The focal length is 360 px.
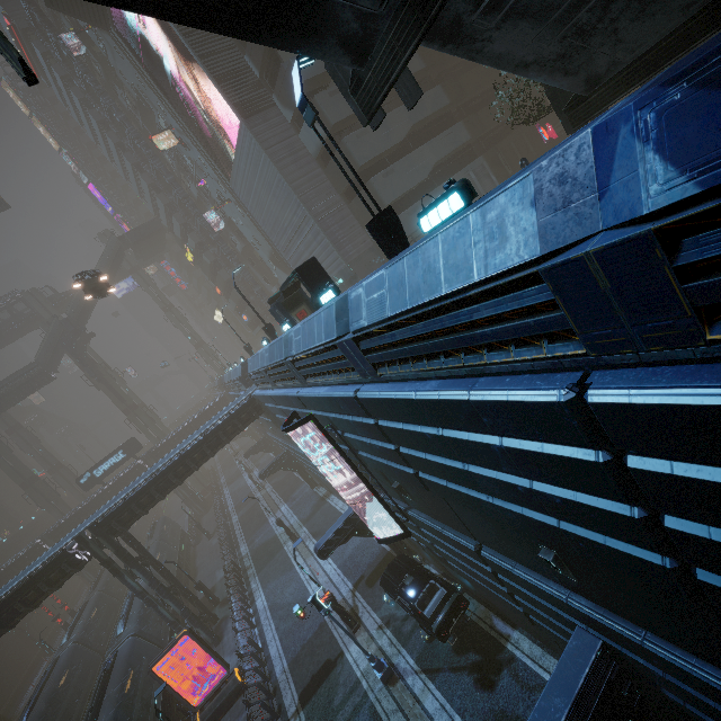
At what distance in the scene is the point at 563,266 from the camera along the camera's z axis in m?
3.50

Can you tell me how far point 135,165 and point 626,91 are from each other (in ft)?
180

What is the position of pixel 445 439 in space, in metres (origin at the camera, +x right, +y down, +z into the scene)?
(1.66, 1.55, 7.03)

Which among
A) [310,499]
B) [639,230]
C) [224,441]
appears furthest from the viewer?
[310,499]

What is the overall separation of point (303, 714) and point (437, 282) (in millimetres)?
21012

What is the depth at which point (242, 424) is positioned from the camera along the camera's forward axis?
26469mm

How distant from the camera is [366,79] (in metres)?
7.23

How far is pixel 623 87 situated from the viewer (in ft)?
31.2

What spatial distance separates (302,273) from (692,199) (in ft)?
43.6

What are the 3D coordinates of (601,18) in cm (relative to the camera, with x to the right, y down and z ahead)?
(516, -734, 773)

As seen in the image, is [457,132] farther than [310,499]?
No

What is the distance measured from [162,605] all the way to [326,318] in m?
26.2

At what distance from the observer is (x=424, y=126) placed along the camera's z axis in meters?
28.0

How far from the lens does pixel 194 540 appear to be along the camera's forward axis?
44.6 metres

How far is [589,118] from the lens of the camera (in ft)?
34.2

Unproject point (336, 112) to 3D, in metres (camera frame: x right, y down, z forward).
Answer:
(-1.57, -16.13, 23.41)

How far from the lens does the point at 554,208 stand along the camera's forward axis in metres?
3.63

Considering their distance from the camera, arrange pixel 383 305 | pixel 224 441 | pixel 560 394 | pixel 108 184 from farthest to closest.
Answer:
1. pixel 108 184
2. pixel 224 441
3. pixel 383 305
4. pixel 560 394

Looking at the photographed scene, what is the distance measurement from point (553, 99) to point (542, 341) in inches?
411

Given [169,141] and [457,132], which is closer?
[457,132]

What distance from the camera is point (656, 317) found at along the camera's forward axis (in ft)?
10.5

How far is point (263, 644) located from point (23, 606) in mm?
13703

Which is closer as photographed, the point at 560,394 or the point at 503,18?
the point at 560,394
